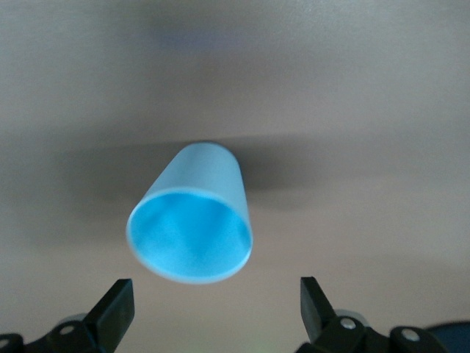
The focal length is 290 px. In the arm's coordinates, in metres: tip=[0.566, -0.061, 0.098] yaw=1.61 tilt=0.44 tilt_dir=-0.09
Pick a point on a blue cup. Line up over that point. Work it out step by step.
Blue cup: at (189, 229)
Spot straight below the gripper: (230, 181)
Error right in the picture: about -0.030 m
Error up in the picture: about -0.018 m
Picture right, in the arm's axes = (cos(yaw), sin(yaw)) = (cos(1.61), sin(1.61)) = (-0.039, 0.999)
Picture up, in the arm's axes = (-sin(yaw), cos(yaw)) = (-0.999, -0.039)
Move = error right * picture right + error up * picture up = -0.030 * (-0.039, 0.999) + (-0.018) * (-0.999, -0.039) = (0.019, -0.029) m
Target = tip + move = (0.566, -0.061) + (0.019, -0.029) = (0.585, -0.090) m
Distance to move = sqrt(0.019^2 + (-0.029)^2) = 0.035 m
Lined up already (within 0.02 m)? 0.035 >= 0.02, so no
